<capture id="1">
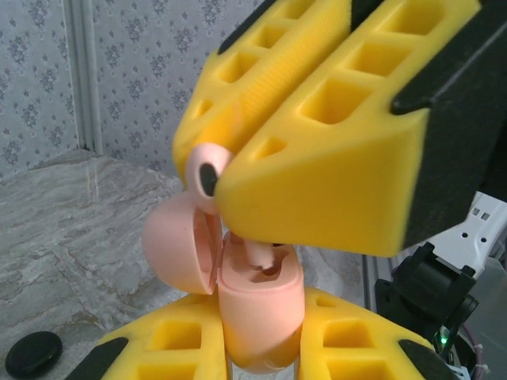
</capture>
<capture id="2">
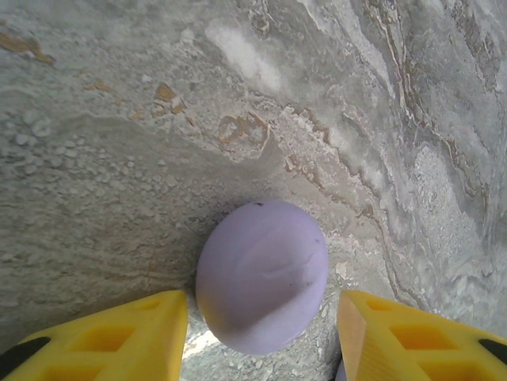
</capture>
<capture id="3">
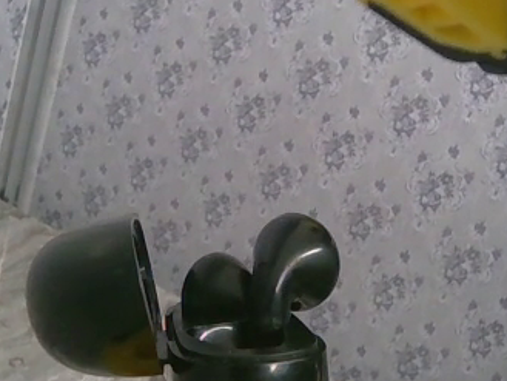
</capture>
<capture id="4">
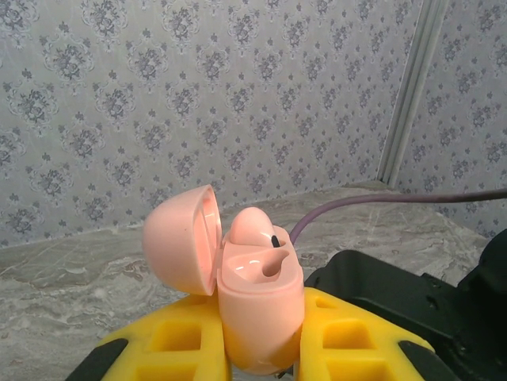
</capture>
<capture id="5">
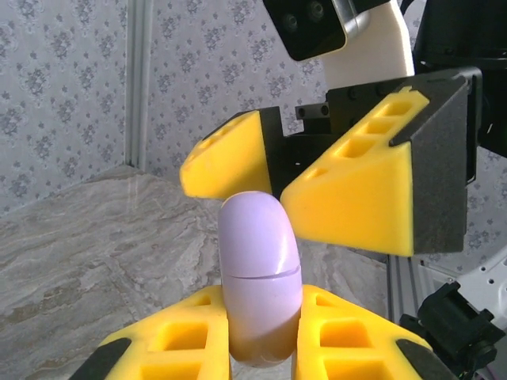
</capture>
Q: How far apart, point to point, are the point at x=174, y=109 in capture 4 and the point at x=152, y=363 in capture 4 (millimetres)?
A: ~569 millimetres
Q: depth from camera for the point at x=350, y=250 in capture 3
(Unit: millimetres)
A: ~711 millimetres
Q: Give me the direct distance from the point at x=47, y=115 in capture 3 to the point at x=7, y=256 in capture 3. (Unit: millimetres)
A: ~238 millimetres
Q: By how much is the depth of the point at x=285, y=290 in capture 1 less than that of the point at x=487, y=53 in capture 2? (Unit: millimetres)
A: 198 millimetres
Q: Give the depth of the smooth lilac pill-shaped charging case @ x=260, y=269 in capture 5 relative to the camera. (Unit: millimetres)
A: ~71 millimetres
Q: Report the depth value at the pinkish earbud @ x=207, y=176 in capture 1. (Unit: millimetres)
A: ~60 millimetres
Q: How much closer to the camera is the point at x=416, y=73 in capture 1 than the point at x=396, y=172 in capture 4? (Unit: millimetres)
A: 863 millimetres
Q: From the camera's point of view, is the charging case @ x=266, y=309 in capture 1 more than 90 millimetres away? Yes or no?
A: no
